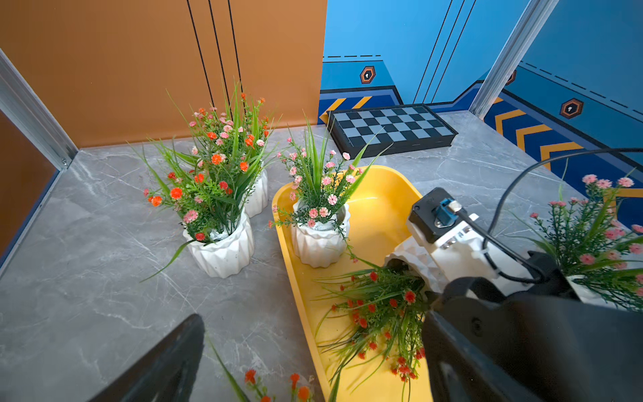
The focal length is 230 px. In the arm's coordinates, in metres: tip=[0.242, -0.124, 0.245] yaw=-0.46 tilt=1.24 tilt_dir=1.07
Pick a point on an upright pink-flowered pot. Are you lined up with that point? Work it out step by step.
Upright pink-flowered pot: pixel (320, 240)
Spot straight below the gripper: (294, 391)
Error right in the picture ≈ 0.025 m
Error up in the picture ≈ 0.150 m
Picture right, in the arm's axes = (cos(yaw), sin(yaw)) = (cos(-0.46), sin(-0.46)) = (0.896, -0.444)
Picture up, in the arm's axes = (-sin(yaw), cos(yaw)) = (0.444, 0.896)
Move = error right × picture right + error up × picture up = 0.025 × (0.896, -0.444) + 0.150 × (0.444, 0.896) = (0.089, 0.123) m
Goal = tip + move = (0.242, -0.124) + (0.089, 0.123) = (0.331, -0.001) m
Distance to move = √(0.089² + 0.123²) = 0.152 m
Lined up (within 0.02 m)? 0.152 ≥ 0.02, so no
